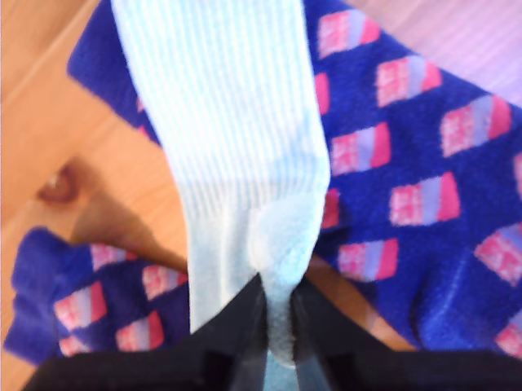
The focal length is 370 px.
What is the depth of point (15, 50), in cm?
18.9
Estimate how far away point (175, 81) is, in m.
0.137
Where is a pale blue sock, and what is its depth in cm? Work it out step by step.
Location: (237, 155)
Opposite edges: (181, 199), (330, 173)
Apparent size = √((330 - 181)² + (199 - 173)²) = 151 px
Actual size ≈ 6.0 cm
Depth = focal length · actual size / apparent size = 370 · 6.0 / 151 = 14.7 cm
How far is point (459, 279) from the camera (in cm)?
12.7
